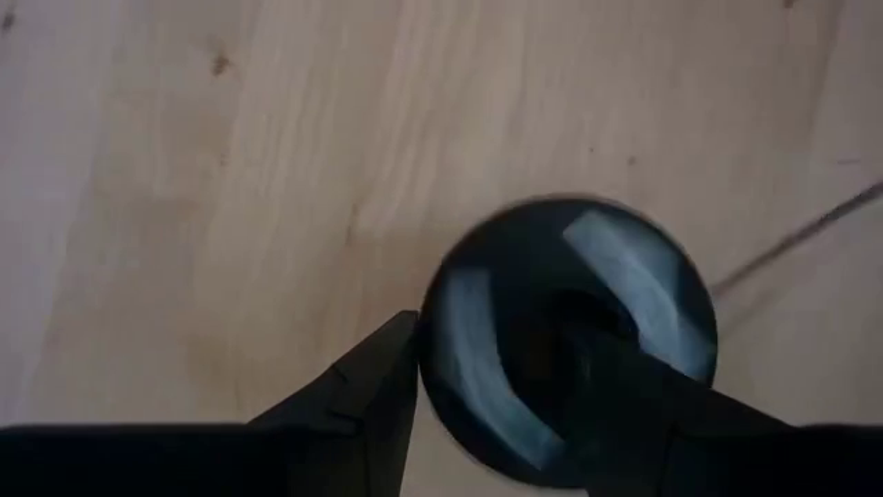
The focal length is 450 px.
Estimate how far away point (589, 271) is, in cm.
9.5
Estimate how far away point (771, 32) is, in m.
0.133
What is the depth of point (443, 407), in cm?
9.4
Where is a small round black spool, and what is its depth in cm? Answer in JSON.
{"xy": [566, 262], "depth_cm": 9.5}
